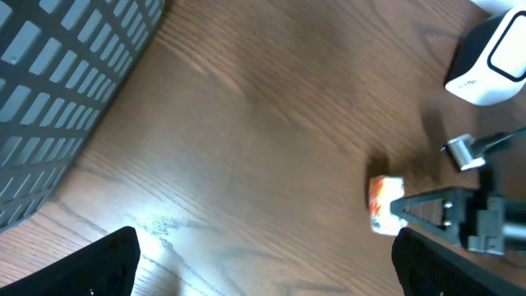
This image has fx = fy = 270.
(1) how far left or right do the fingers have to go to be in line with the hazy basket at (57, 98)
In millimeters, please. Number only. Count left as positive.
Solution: 170
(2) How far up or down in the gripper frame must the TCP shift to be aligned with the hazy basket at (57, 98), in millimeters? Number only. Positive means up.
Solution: 14
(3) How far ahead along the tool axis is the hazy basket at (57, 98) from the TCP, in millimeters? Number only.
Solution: 142
